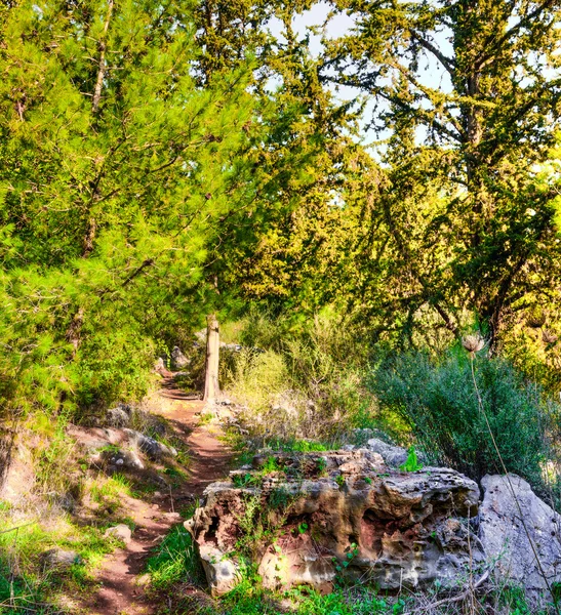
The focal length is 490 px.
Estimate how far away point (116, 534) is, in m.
4.85
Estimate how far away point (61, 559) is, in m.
4.04
